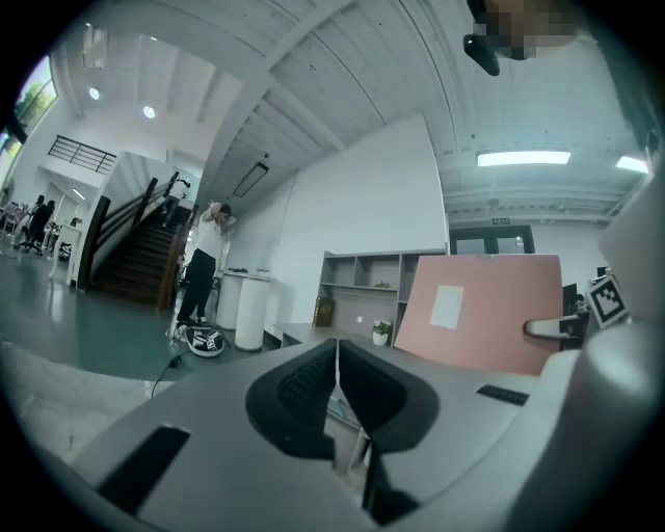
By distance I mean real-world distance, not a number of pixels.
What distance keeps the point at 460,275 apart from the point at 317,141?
2.267 m

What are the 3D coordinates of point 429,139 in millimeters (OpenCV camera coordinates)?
(825, -1090, 1018)

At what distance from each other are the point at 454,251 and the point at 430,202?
2682 mm

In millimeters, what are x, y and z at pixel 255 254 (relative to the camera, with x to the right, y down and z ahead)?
(-1385, -199, 2574)

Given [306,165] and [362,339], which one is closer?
[362,339]

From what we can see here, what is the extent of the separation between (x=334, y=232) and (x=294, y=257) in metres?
0.589

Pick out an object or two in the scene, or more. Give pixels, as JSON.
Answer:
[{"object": "pink box", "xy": [479, 311]}]

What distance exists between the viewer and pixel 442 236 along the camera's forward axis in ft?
2.810

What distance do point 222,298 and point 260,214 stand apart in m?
1.866

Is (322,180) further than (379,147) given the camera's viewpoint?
Yes

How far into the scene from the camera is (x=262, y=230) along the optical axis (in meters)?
2.609

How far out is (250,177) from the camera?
6.773 feet

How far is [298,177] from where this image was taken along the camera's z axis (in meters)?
2.254

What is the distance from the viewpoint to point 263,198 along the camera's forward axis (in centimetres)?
306.2

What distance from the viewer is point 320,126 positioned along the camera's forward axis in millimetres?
1326

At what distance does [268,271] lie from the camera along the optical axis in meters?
2.048

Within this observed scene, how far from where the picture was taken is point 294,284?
1649 mm

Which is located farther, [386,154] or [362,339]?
[386,154]
